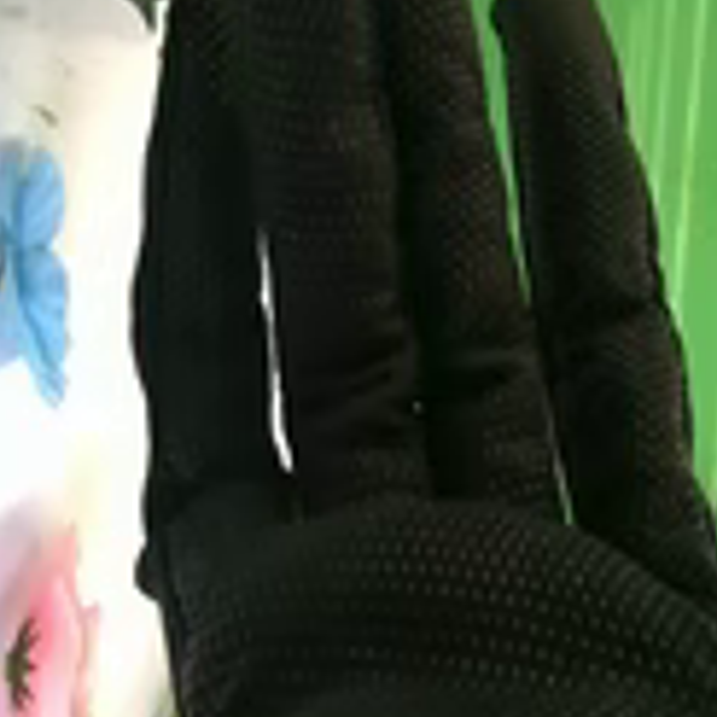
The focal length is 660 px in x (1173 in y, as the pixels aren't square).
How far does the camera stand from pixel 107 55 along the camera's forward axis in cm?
25.0

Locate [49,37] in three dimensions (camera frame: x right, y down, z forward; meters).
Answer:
(-0.101, -0.060, 0.227)

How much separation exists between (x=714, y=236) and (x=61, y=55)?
47.85 inches

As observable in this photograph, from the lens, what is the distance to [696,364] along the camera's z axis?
1204 millimetres

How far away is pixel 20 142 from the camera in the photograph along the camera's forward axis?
221 mm

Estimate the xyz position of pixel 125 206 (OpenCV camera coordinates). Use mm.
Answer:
(-89, -34, 266)

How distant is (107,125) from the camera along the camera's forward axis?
25.3 cm

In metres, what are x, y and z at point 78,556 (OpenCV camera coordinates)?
(-0.101, 0.040, 0.260)

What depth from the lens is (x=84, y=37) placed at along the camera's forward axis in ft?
0.787

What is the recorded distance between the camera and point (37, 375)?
0.228 m

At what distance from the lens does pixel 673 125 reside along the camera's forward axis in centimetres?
116.3

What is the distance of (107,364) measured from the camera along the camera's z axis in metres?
0.265

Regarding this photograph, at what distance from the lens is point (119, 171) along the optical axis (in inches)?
10.28
